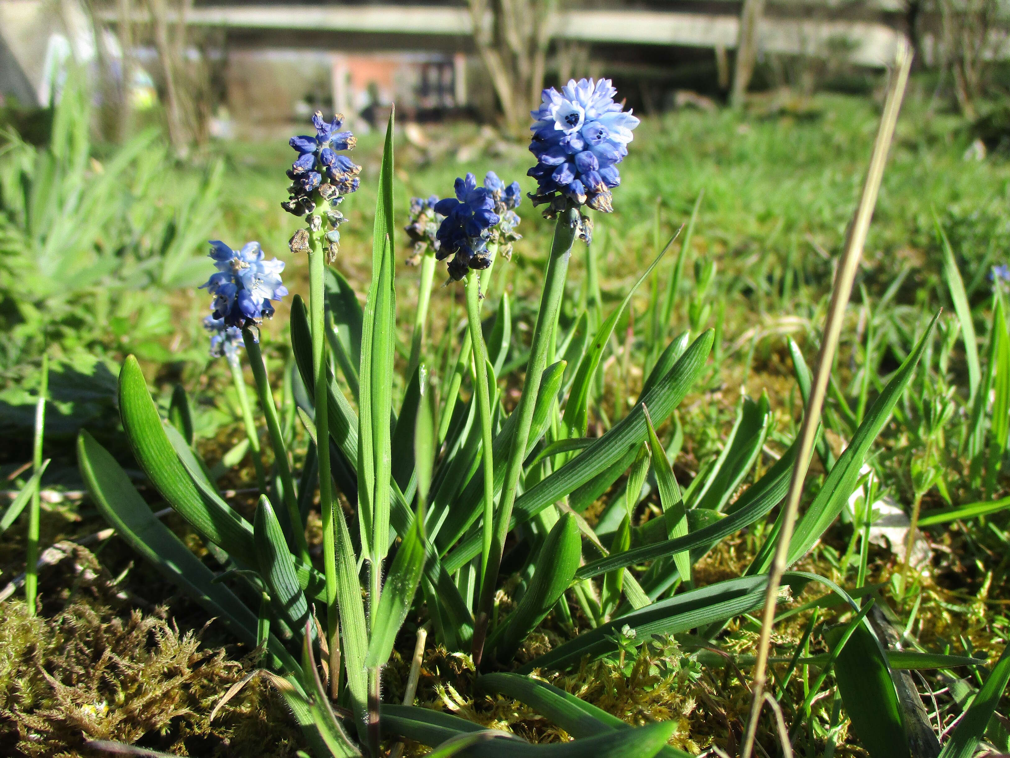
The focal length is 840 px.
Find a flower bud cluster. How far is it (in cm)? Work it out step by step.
Pixel: (422, 228)
Endpoints: (418, 263), (427, 198)
Span in the image = sqrt((427 - 418)^2 + (263 - 198)^2) = 66 px
Real span: about 1.8 cm
Depth = focal length * real span / span in the image = 840 * 1.8 / 66 = 22.9 cm
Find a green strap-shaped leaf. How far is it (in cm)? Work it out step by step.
Pixel: (348, 453)
Endpoints: (291, 304), (464, 635)
Span in the image = sqrt((464 - 291)^2 + (635 - 304)^2) = 373 px
Real span: about 9.1 cm
Depth = focal length * real span / span in the image = 840 * 9.1 / 373 = 20.5 cm
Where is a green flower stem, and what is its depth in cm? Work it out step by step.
Pixel: (321, 420)
Endpoints: (317, 202), (333, 679)
Span in the image = sqrt((333 - 317)^2 + (679 - 202)^2) = 477 px
Real span: about 10.4 cm
Depth = focal length * real span / span in the image = 840 * 10.4 / 477 = 18.3 cm
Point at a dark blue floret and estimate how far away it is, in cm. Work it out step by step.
Pixel: (321, 167)
Endpoints: (304, 214), (337, 115)
Span in the image = sqrt((337 - 304)^2 + (214 - 115)^2) = 104 px
Real span: about 2.2 cm
Depth = focal length * real span / span in the image = 840 * 2.2 / 104 = 17.8 cm
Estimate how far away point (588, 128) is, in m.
0.174
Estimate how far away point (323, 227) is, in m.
0.181
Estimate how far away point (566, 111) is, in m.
0.176
